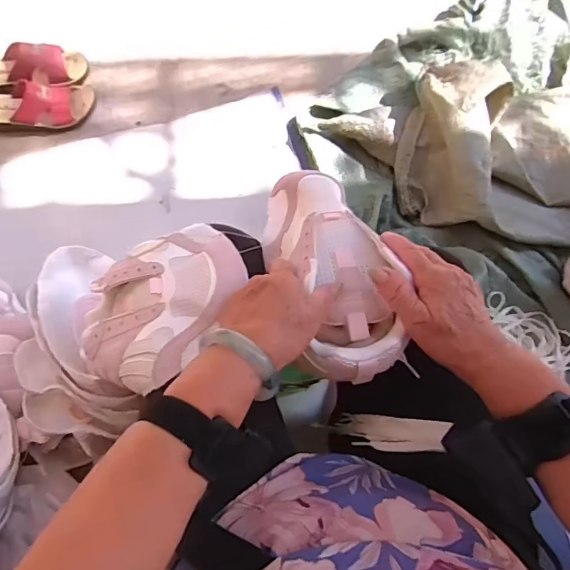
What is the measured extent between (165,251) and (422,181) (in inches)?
23.52

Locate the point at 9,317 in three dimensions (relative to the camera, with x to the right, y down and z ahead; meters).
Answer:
(-0.420, 0.051, 0.689)

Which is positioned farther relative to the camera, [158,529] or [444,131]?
[444,131]

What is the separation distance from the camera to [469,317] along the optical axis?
1.194ft

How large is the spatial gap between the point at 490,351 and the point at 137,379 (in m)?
0.292

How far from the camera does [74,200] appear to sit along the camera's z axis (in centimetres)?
88.5

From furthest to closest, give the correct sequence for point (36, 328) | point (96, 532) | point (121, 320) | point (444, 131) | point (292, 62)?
point (292, 62) → point (444, 131) → point (36, 328) → point (121, 320) → point (96, 532)

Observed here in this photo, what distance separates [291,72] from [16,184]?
58.2 centimetres

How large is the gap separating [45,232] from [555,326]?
0.951 meters

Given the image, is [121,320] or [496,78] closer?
[121,320]

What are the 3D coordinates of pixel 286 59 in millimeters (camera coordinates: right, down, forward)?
(-1, -457, 986)

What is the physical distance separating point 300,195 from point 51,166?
0.648m

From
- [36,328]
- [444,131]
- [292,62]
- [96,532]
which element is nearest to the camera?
[96,532]

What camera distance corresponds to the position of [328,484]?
1.238 feet

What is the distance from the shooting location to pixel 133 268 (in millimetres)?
431

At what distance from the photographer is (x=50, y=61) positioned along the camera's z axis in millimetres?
892

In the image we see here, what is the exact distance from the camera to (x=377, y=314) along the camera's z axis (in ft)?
1.332

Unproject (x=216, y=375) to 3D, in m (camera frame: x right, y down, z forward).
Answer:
(-0.045, 0.059, 0.300)

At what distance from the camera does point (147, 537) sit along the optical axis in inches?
9.79

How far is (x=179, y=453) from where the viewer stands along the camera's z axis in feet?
0.897

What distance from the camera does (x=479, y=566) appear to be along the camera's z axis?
27.1cm

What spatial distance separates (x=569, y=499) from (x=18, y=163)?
98.0cm

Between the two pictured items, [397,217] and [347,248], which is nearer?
[347,248]
